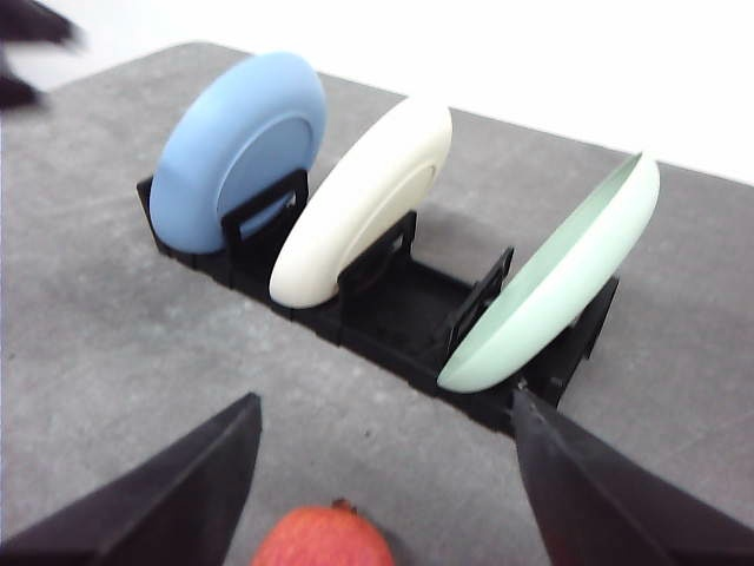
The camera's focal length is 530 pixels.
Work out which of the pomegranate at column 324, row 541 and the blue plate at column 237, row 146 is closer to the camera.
The pomegranate is closest.
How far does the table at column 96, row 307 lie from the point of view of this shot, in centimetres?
Somewhere near 47.3 cm.
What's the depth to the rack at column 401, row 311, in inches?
The rack at column 401, row 311 sits about 18.3 in away.
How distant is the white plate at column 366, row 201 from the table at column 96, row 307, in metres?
Roughly 0.289 m.
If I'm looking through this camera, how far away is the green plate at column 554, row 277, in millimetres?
Depth: 265 mm.
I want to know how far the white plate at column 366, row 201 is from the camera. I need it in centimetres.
About 33.7 cm from the camera.
